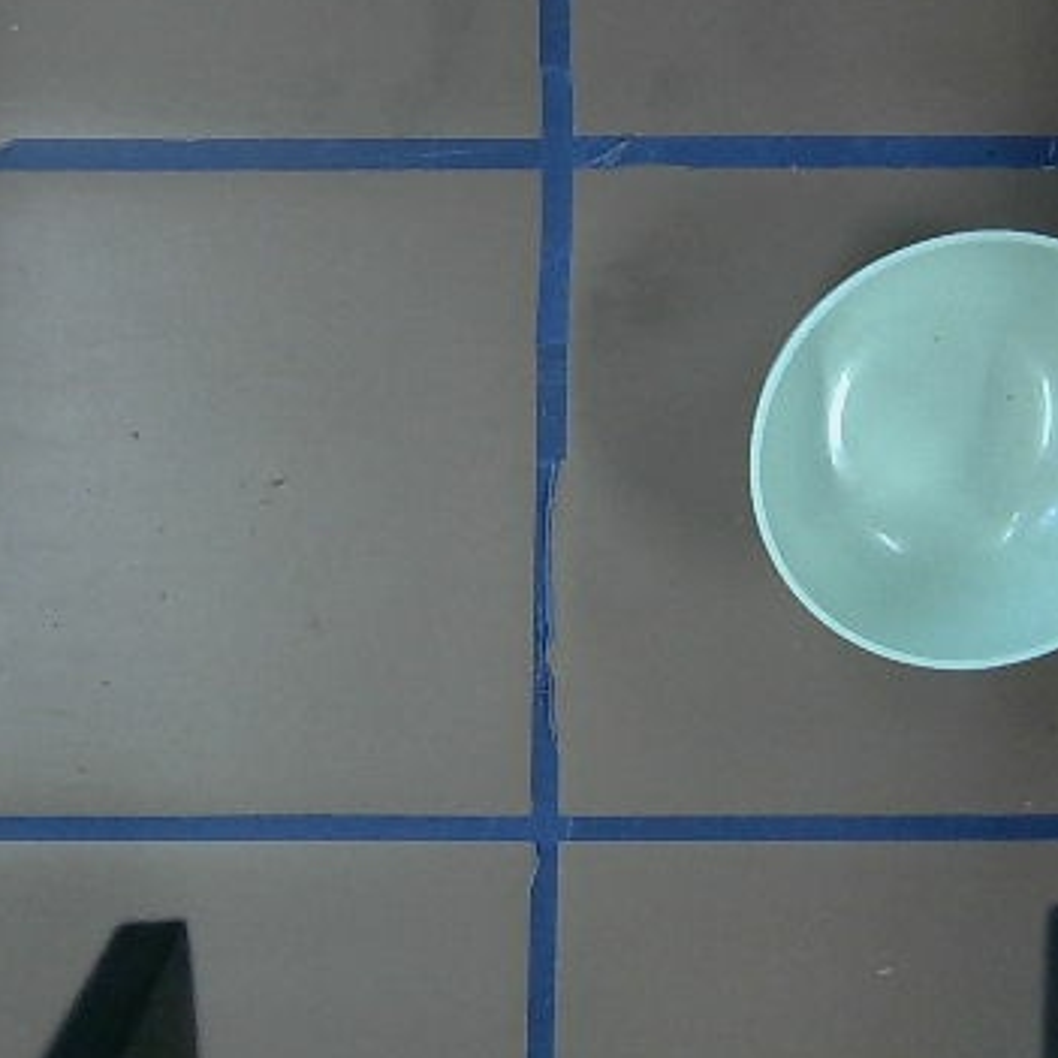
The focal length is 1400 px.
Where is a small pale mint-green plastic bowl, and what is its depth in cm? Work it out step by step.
Position in the image: (978, 423)
Edges: (976, 233), (976, 667)
Apparent size = 667 - 233 = 434 px
Actual size ≈ 13.3 cm
Distance = focal length · actual size / apparent size = 1400 · 13.3 / 434 = 42.9 cm
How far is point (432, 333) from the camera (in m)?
0.46
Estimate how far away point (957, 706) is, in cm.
49.4
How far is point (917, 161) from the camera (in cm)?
44.9
